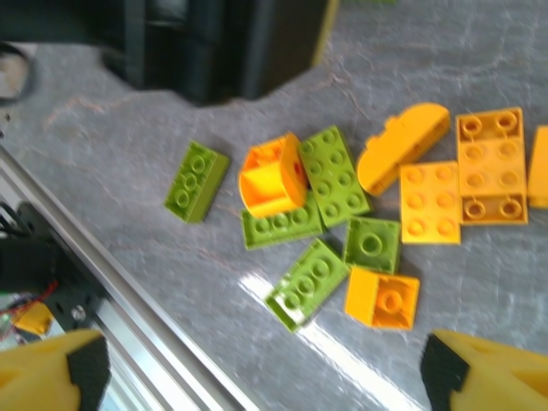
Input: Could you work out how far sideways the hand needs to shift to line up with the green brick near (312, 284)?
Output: 3.4cm to the right
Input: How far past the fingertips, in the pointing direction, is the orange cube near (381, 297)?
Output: 10.1cm
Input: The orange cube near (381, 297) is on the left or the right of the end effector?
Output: right
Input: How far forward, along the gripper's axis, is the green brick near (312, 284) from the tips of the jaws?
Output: 13.1cm
